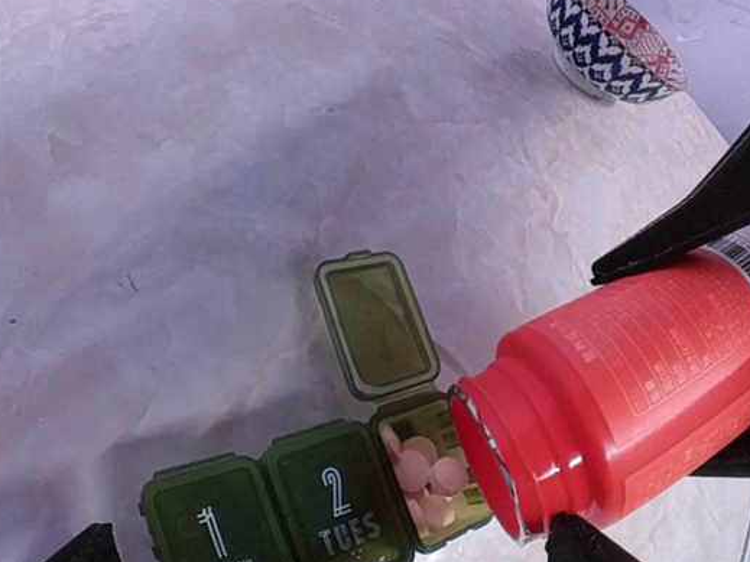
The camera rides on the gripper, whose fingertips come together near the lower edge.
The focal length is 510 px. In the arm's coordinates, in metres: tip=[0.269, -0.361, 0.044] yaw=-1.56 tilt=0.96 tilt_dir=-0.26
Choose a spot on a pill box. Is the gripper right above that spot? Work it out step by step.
Pill box: at (317, 520)
Going straight down, the gripper lands at: (313, 552)
Offset right in the picture ≈ 0.001 m
Offset up in the picture ≈ 0.007 m
Picture right, in the arm's axes = (cos(yaw), sin(yaw)) = (cos(-1.56), sin(-1.56)) = (0.011, -1.000)
Picture up, in the arm's axes = (-sin(yaw), cos(yaw)) = (1.000, 0.011)
Move = offset right × picture right + offset up × picture up = 0.001 × (0.011, -1.000) + 0.007 × (1.000, 0.011) = (0.007, -0.001) m
New position = tip + move = (0.269, -0.361) + (0.007, -0.001) = (0.276, -0.362) m
Distance to move = √(0.007² + (-0.001)²) = 0.007 m
Lined up (within 0.02 m)? 0.007 < 0.02, so yes
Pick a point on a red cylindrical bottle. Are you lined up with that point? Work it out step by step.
Red cylindrical bottle: at (616, 393)
Going straight down, the gripper lands at: (313, 552)
Offset right in the picture ≈ 0.041 m
Offset up in the picture ≈ 0.024 m
Picture right, in the arm's axes = (cos(yaw), sin(yaw)) = (cos(-1.56), sin(-1.56)) = (0.011, -1.000)
Picture up, in the arm's axes = (-sin(yaw), cos(yaw)) = (1.000, 0.011)
Move = offset right × picture right + offset up × picture up = 0.041 × (0.011, -1.000) + 0.024 × (1.000, 0.011) = (0.024, -0.041) m
New position = tip + move = (0.269, -0.361) + (0.024, -0.041) = (0.293, -0.402) m
Distance to move = √(0.024² + (-0.041)²) = 0.048 m
Lined up (within 0.02 m)? 0.048 ≥ 0.02, so no
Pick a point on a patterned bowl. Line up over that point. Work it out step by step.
Patterned bowl: at (609, 51)
Going straight down, the gripper lands at: (313, 552)
Offset right in the picture ≈ 0.175 m
Offset up in the picture ≈ 0.238 m
Picture right, in the arm's axes = (cos(yaw), sin(yaw)) = (cos(-1.56), sin(-1.56)) = (0.011, -1.000)
Picture up, in the arm's axes = (-sin(yaw), cos(yaw)) = (1.000, 0.011)
Move = offset right × picture right + offset up × picture up = 0.175 × (0.011, -1.000) + 0.238 × (1.000, 0.011) = (0.240, -0.172) m
New position = tip + move = (0.269, -0.361) + (0.240, -0.172) = (0.509, -0.533) m
Distance to move = √(0.240² + (-0.172)²) = 0.295 m
Lined up to begin with (within 0.02 m)? 0.295 ≥ 0.02, so no
